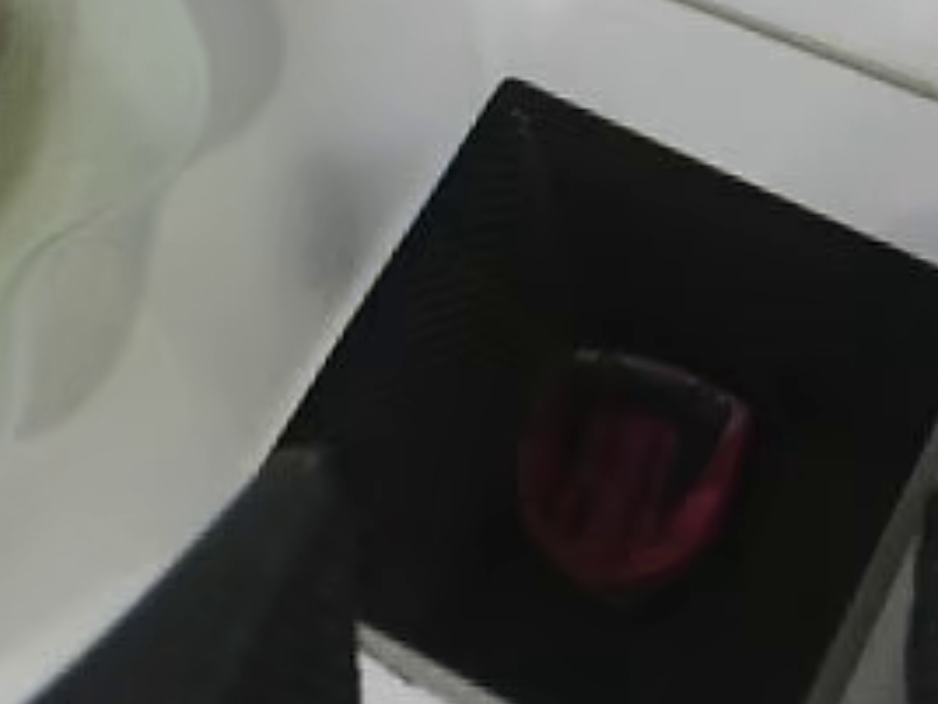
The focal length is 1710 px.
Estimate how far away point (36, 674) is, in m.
0.31
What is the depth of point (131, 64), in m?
0.32
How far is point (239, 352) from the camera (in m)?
0.33
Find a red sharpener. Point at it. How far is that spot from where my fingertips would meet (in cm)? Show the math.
Where the fingertips would meet: pixel (620, 493), depth ≈ 12.1 cm
Red sharpener: pixel (631, 467), depth ≈ 29.8 cm
Forward = object depth − fingertip depth = 29.8 − 12.1 = 17.7 cm
Right of the fingertips ≈ 0.0 cm
Down from the fingertips ≈ 3.3 cm
Total distance = √(forward² + right² + down²) = √(17.7² + 0.0² + 3.3²) = 18.0 cm
